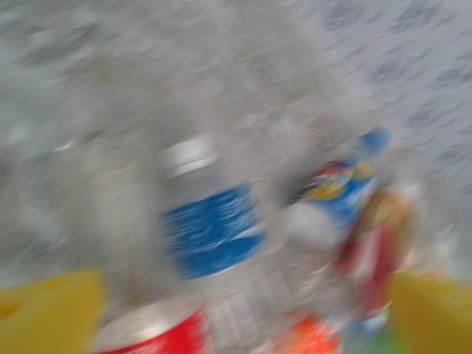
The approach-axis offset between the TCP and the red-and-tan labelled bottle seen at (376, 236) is 16.4 centimetres.
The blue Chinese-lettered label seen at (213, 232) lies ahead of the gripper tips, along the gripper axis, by 8.1 centimetres.
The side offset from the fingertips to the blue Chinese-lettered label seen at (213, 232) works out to 1.9 centimetres to the left.
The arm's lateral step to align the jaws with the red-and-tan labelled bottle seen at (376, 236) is 13.2 centimetres to the right.
